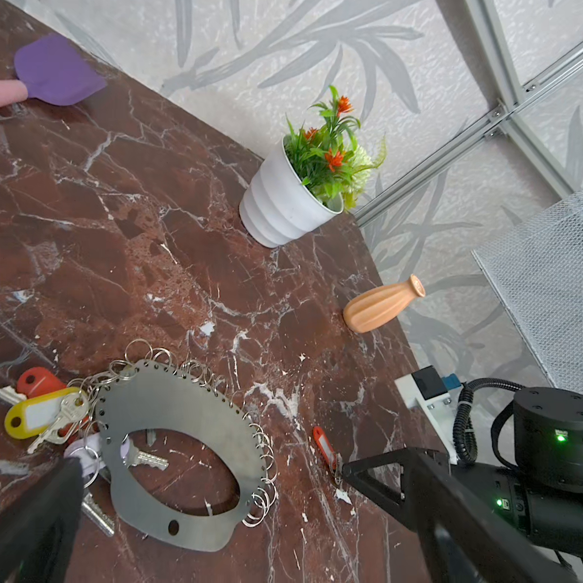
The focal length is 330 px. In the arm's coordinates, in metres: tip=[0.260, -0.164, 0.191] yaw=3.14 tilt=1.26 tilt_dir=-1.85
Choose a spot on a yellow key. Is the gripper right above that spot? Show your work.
Yellow key: at (38, 414)
Going straight down, the gripper lands at: (47, 535)
Gap right in the image ≈ -0.030 m
Gap up in the image ≈ 0.059 m
Image right, in the arm's axes = (cos(yaw), sin(yaw)) = (cos(3.14), sin(3.14)) = (-1.000, 0.002)
Image up, in the arm's axes = (-sin(yaw), cos(yaw)) = (-0.002, -1.000)
Move = gap right * image right + gap up * image up = -0.030 * (-1.000, 0.002) + 0.059 * (-0.002, -1.000) = (0.030, -0.059) m
New position = tip + move = (0.260, -0.164) + (0.030, -0.059) = (0.290, -0.223) m
Distance to move = sqrt(0.030^2 + (-0.059)^2) = 0.066 m
Lined up (within 0.02 m)? 0.066 >= 0.02, so no
